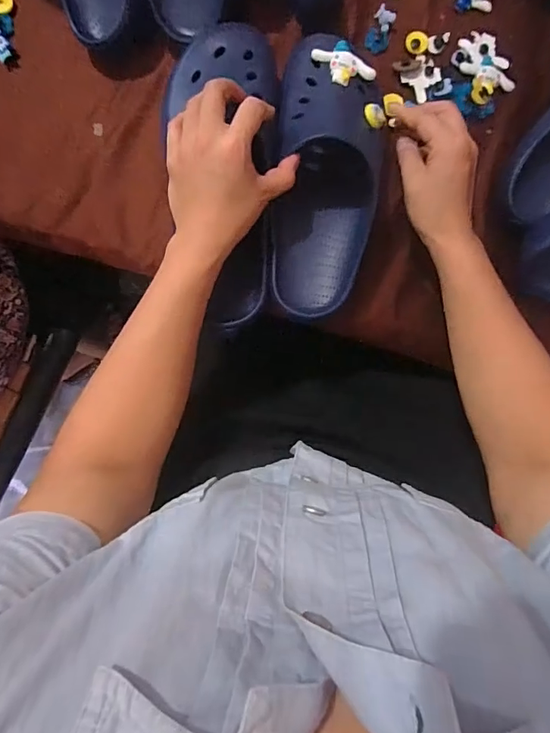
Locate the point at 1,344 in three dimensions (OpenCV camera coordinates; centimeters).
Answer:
(-36.7, -2.9, 60.2)

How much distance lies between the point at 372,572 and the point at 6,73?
2.000 ft

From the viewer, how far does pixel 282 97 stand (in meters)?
0.435

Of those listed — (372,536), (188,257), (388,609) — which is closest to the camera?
(388,609)

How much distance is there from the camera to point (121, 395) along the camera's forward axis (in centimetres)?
37.1

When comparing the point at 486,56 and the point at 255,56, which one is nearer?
the point at 255,56

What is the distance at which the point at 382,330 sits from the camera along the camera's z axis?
0.484 metres

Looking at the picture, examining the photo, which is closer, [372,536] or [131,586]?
[131,586]

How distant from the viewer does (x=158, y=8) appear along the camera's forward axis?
0.459 m

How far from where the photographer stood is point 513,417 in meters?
0.391

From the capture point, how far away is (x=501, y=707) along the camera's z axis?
17.2 centimetres

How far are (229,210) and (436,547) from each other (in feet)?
0.965

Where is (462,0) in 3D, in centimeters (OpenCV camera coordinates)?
(20.9, -40.9, 50.2)

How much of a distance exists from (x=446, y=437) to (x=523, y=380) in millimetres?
119

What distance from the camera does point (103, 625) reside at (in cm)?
21.2

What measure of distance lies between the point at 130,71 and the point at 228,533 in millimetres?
492

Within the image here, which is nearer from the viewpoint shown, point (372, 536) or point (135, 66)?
point (372, 536)

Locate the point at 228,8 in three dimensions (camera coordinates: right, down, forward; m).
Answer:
(-0.049, -0.373, 0.468)

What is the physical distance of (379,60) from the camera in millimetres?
502

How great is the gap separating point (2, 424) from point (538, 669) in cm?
68.7

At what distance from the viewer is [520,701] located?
0.565 ft

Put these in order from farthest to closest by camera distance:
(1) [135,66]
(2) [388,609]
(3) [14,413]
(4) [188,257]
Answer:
(3) [14,413] → (1) [135,66] → (4) [188,257] → (2) [388,609]

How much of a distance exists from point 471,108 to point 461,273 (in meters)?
0.208
